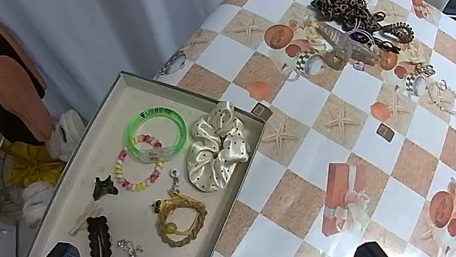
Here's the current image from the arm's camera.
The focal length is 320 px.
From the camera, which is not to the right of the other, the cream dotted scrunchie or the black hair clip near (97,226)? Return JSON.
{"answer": "the black hair clip"}
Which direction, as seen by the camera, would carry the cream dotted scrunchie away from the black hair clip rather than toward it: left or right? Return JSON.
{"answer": "right"}
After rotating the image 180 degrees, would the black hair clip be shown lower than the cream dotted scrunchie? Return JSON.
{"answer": "no"}
